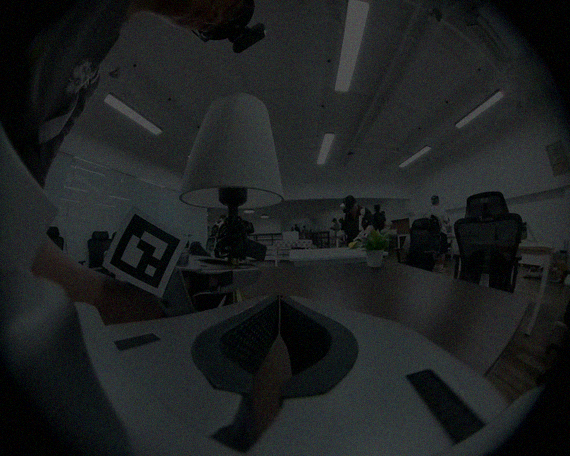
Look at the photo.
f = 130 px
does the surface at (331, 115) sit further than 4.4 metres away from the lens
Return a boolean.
False
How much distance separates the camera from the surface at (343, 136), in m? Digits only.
3.07
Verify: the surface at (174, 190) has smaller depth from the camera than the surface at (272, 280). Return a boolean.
False
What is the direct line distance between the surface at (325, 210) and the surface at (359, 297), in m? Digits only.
4.94
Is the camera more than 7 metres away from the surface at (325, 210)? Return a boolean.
False
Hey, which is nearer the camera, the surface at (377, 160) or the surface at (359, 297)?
surface at (359, 297)
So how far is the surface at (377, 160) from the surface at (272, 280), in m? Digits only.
5.28
